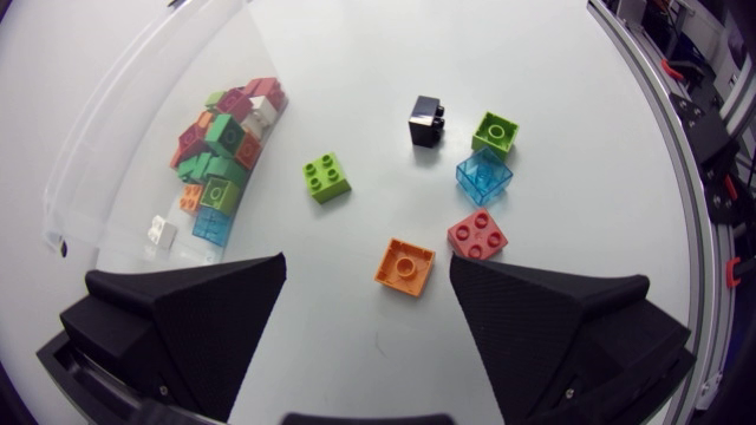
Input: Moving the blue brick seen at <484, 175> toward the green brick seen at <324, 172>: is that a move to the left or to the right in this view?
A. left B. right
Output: A. left
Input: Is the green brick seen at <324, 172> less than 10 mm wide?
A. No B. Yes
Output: A. No
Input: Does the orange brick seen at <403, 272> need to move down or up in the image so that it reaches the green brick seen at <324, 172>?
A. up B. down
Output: A. up
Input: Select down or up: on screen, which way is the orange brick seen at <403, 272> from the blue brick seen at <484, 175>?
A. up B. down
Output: B. down
